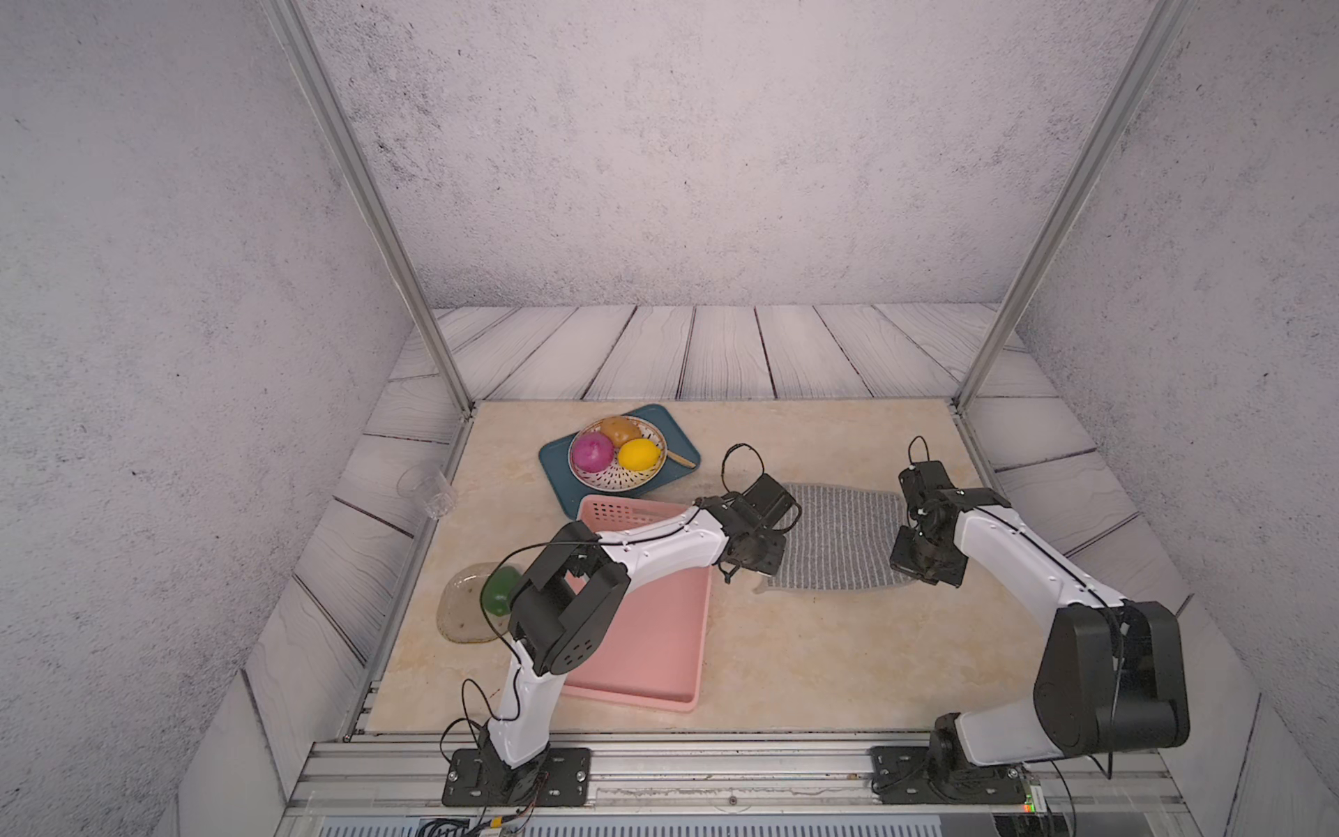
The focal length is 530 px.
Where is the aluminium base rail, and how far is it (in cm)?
(573, 773), 74.1 cm
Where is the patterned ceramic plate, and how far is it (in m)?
(614, 478), 1.084 m
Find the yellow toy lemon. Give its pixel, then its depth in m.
(637, 454), 1.083 m
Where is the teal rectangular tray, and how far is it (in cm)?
(675, 440), 115.4 cm
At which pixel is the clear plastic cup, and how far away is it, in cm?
(427, 484), 104.8 cm
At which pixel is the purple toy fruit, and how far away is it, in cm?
(591, 451), 105.7 cm
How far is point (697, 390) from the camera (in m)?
1.258
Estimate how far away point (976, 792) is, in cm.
68.8
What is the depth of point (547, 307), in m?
1.084
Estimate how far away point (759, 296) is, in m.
1.062
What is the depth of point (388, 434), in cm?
96.7
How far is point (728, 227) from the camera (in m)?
0.959
